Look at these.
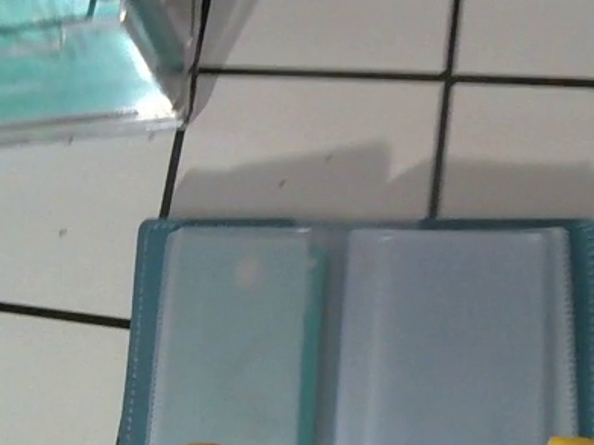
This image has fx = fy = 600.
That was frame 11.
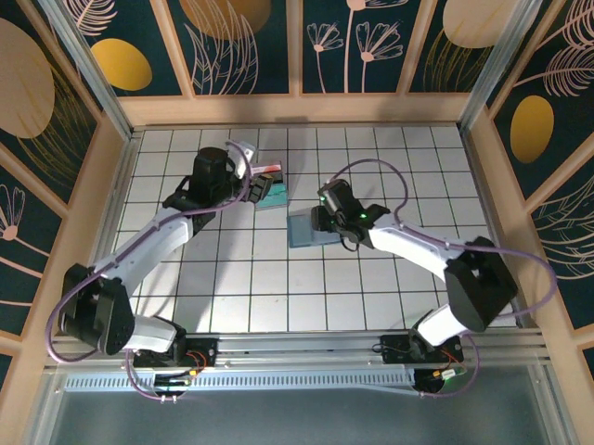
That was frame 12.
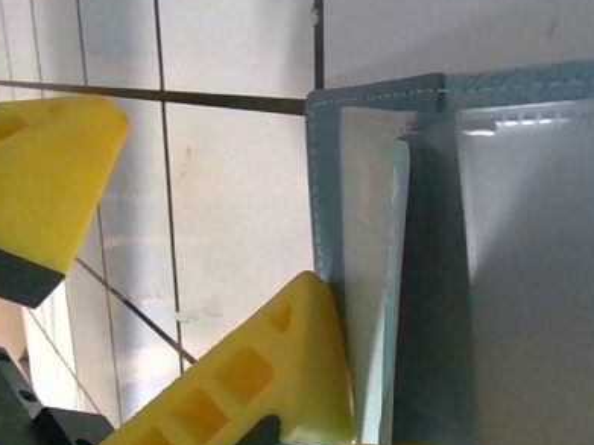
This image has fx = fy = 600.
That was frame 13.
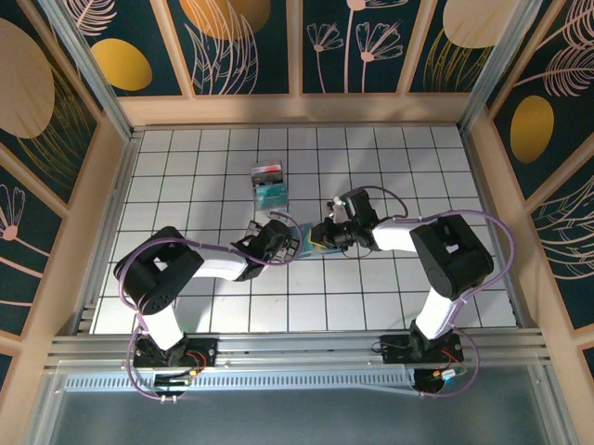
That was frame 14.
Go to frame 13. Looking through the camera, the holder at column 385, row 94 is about 116mm away.
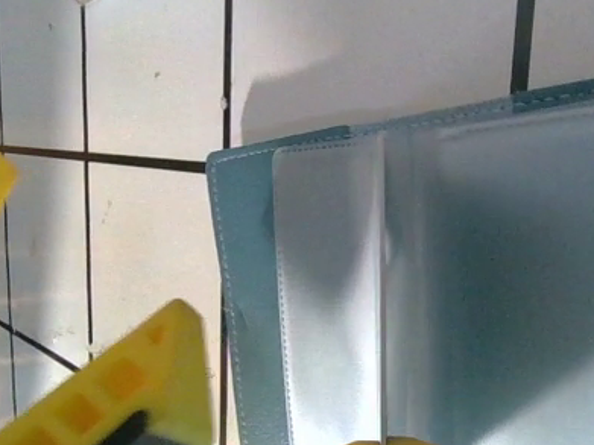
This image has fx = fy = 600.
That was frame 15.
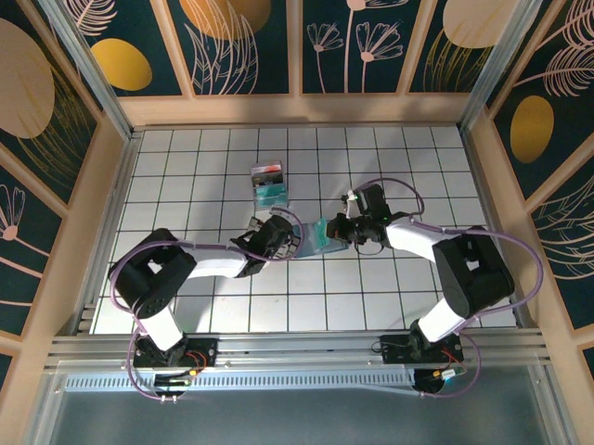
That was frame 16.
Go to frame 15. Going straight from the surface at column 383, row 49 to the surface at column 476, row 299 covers 66mm.
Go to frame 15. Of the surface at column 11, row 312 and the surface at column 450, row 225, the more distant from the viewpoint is the surface at column 11, row 312.
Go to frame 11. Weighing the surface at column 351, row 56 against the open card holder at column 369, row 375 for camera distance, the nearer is the open card holder at column 369, row 375.
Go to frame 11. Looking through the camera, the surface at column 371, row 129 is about 215mm away.
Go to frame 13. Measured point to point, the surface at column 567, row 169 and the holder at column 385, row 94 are 46mm apart.
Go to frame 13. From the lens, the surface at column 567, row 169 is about 78mm away.
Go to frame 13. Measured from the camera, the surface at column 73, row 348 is 435mm away.
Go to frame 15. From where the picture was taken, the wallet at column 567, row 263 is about 102mm away.
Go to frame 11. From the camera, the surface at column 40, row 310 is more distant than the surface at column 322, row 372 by 46mm.
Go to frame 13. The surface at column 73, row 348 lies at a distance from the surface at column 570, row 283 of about 413mm.
